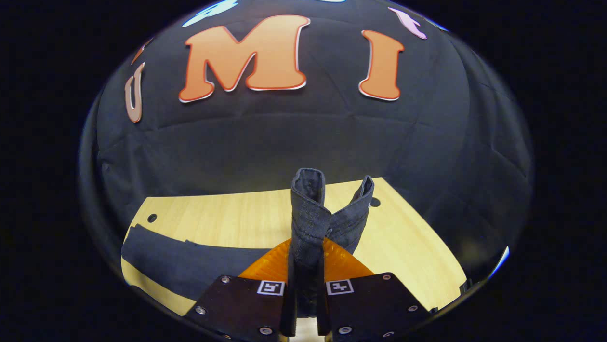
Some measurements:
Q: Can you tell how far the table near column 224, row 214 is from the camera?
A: approximately 0.444 meters
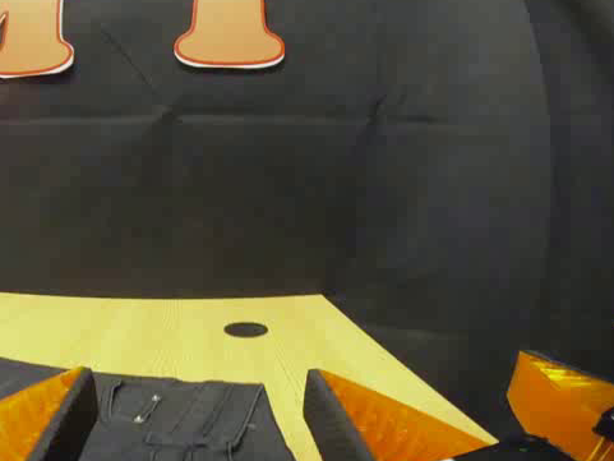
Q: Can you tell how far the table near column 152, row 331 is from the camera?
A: approximately 0.505 meters
